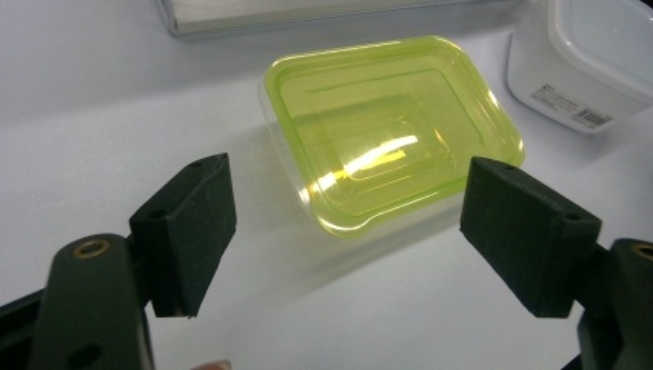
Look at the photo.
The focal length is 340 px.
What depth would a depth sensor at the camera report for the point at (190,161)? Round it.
approximately 21 cm
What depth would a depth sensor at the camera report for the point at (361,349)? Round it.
approximately 19 cm
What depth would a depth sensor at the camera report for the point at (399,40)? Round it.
approximately 23 cm
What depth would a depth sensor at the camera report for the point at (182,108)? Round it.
approximately 22 cm
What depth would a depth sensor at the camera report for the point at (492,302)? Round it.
approximately 22 cm
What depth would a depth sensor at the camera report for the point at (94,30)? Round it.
approximately 23 cm
